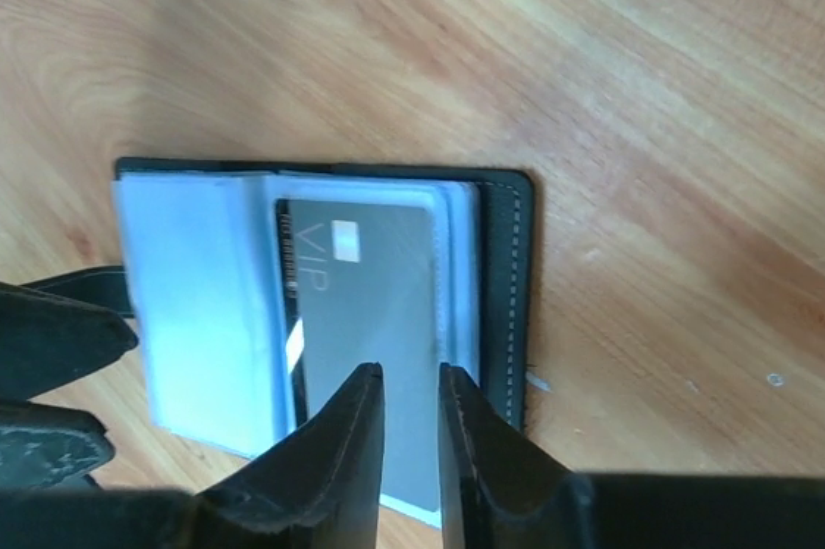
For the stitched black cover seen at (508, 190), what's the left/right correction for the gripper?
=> right: 0.029 m
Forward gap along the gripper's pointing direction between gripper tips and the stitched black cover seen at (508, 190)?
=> ~0.033 m
